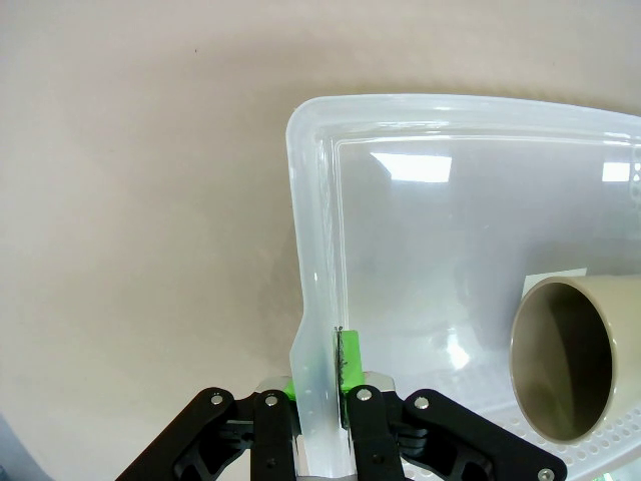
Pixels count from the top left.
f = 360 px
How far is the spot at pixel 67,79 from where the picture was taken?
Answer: 14.9 cm.
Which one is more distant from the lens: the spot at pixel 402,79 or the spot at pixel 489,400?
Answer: The spot at pixel 489,400.
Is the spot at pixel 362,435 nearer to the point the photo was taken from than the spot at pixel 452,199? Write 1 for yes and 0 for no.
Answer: 1
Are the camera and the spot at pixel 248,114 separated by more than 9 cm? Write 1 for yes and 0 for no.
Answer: 1
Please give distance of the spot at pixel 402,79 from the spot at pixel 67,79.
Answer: 17.5 cm.
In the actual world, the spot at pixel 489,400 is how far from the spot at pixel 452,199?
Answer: 14.1 cm.
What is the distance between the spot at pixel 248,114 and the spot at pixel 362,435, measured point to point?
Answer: 13.9 cm.
